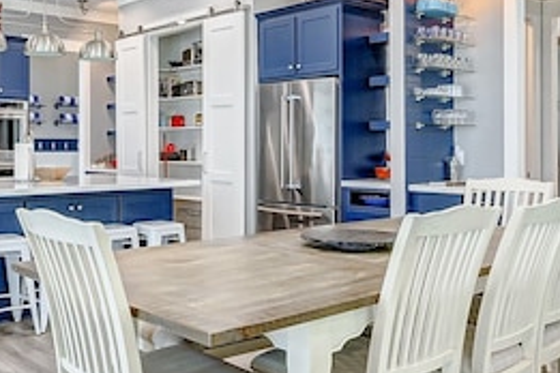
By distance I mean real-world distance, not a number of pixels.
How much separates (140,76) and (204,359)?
5290 mm

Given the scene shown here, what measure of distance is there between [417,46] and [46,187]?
2823 millimetres

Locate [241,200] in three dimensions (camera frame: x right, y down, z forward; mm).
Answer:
(-368, 111, 5969)

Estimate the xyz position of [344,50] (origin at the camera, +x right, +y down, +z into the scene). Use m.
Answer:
(0.49, -1.08, 5.26)

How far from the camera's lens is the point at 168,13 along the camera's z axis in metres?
6.86

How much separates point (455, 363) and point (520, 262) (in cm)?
39

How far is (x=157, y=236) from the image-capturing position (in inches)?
173

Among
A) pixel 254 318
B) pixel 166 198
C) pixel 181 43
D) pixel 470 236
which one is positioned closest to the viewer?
pixel 254 318

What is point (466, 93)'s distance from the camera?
521 centimetres

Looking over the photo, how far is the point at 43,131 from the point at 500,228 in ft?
19.1

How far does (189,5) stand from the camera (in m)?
6.60

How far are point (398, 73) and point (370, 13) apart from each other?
0.89m

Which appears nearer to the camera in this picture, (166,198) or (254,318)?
(254,318)

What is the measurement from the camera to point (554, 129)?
6.71 meters

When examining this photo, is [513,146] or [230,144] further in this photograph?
[230,144]

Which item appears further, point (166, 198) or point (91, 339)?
point (166, 198)

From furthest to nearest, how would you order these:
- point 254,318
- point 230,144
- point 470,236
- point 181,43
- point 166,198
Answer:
1. point 181,43
2. point 230,144
3. point 166,198
4. point 470,236
5. point 254,318

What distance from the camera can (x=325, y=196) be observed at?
17.7 ft

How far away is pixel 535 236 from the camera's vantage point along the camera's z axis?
2309 millimetres

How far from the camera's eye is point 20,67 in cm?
694

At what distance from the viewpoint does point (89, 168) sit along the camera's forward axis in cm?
749

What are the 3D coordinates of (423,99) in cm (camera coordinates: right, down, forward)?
(103, -66, 506)

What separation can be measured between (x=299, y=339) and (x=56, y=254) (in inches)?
26.7
